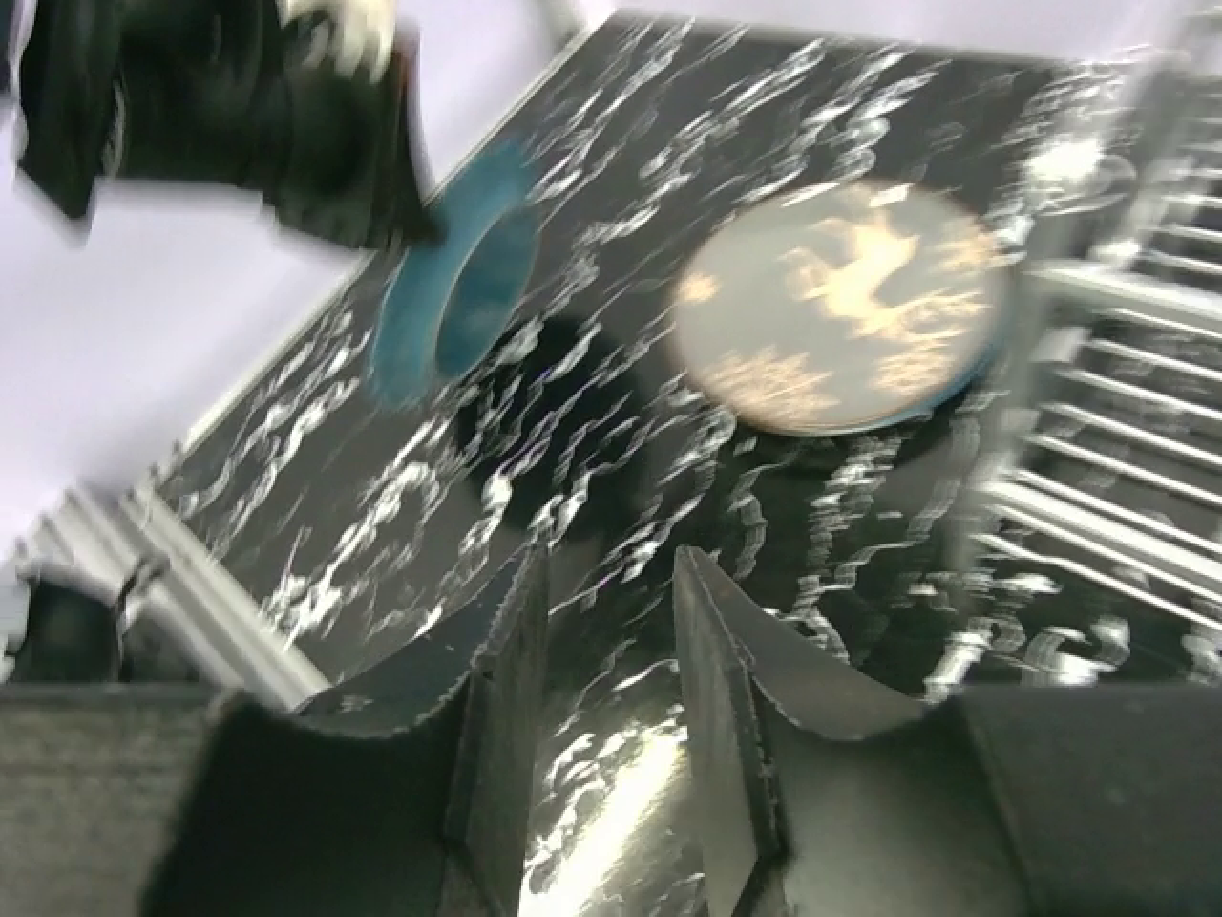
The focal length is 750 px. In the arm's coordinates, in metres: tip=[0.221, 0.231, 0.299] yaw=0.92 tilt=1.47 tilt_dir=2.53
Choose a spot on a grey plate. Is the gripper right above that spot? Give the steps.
Grey plate: pixel (837, 310)
Spot straight below the gripper: (804, 808)
Error right in the picture ≈ 0.068 m
Error up in the picture ≈ 0.302 m
Picture right, in the arm's axes = (cos(yaw), sin(yaw)) = (cos(0.92), sin(0.92)) = (0.606, 0.796)
Picture up, in the arm's axes = (-sin(yaw), cos(yaw)) = (-0.796, 0.606)
Move = error right × picture right + error up × picture up = 0.068 × (0.606, 0.796) + 0.302 × (-0.796, 0.606) = (-0.199, 0.237) m
Goal = tip + move = (0.221, 0.231) + (-0.199, 0.237) = (0.022, 0.468) m
Length of the move = √((-0.199)² + 0.237²) = 0.309 m
Lined up (within 0.02 m)? 0.309 ≥ 0.02, so no
